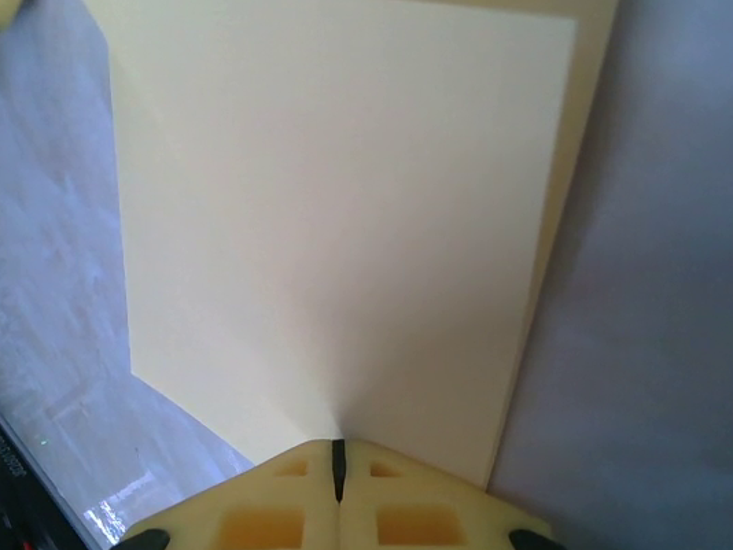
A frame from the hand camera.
What's the distance from my viewpoint to the sheet located at (x=339, y=206)? Tell me briefly. The depth is 76 millimetres.
What's the distance from my viewpoint to the spot at pixel (x=140, y=243)? Tell me briefly. The depth is 121 millimetres.
What's the distance from my viewpoint to the spot at pixel (x=129, y=397)? Tell me briefly. The depth is 157 millimetres.
What's the distance from my viewpoint to the spot at pixel (x=122, y=528)? Tell me briefly. The depth is 207 millimetres.
What's the distance from my viewpoint to the spot at pixel (x=87, y=431)? Tell me briefly. The depth is 198 millimetres.
What's the distance from my viewpoint to the spot at pixel (x=25, y=54)? Tell me briefly. The depth is 131 millimetres.
